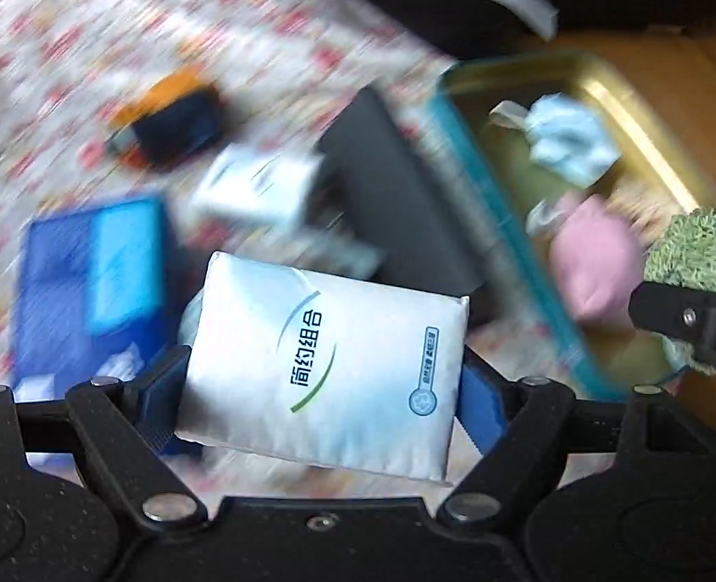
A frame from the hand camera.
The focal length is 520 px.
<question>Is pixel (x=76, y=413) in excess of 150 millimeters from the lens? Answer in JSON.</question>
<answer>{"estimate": false}</answer>
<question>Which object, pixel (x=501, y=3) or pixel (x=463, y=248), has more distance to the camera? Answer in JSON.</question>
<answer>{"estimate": "pixel (x=501, y=3)"}</answer>
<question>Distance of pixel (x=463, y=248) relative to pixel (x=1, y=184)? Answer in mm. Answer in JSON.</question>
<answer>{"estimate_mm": 346}</answer>
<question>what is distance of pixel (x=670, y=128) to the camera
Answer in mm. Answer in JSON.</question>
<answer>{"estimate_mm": 927}</answer>
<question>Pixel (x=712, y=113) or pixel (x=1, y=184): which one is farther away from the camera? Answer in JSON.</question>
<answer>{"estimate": "pixel (x=712, y=113)"}</answer>
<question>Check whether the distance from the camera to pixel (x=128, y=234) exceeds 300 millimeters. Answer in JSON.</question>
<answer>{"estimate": false}</answer>
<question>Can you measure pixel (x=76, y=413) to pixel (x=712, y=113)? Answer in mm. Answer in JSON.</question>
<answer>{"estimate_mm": 1341}</answer>
